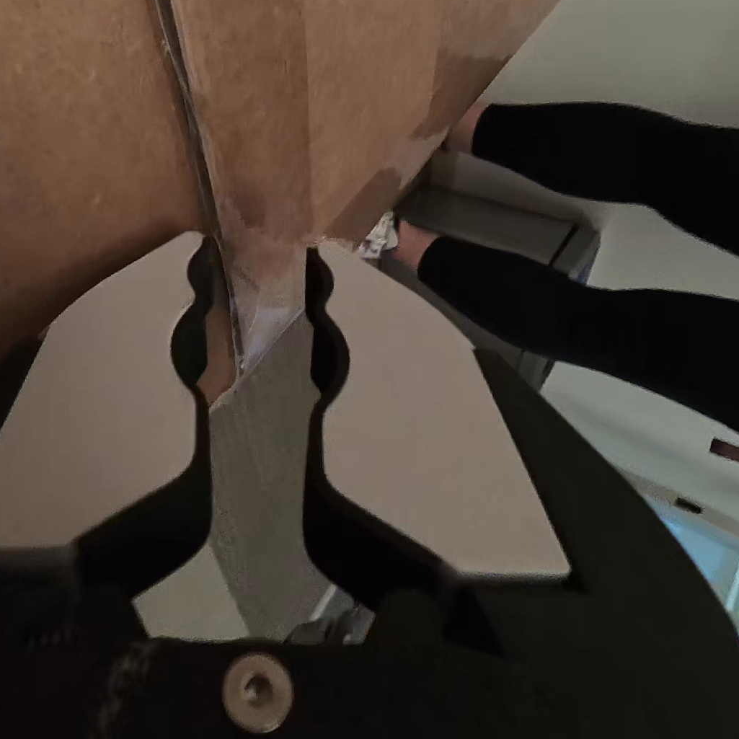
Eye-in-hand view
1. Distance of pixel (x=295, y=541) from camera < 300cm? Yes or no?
Yes
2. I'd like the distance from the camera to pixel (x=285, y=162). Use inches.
6.0in
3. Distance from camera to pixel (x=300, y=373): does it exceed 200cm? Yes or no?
No
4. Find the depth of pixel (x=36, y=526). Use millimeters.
62mm
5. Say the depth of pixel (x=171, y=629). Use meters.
1.084m
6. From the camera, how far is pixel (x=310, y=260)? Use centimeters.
11.7cm
